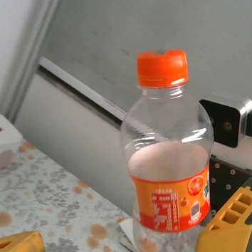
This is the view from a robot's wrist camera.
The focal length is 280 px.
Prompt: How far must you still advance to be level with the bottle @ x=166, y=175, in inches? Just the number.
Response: 3.0

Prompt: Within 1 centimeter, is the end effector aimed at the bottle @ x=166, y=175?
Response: nope

